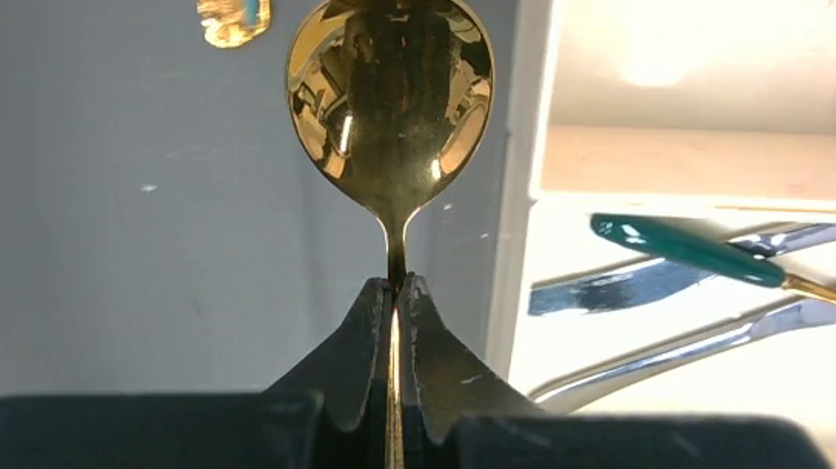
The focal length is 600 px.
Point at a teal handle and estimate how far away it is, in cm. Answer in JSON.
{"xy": [650, 236], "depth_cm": 23.6}
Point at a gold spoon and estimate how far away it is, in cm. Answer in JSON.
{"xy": [390, 69], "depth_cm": 11.7}
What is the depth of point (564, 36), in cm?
22.1
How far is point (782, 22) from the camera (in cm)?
21.4
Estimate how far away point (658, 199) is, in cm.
17.5
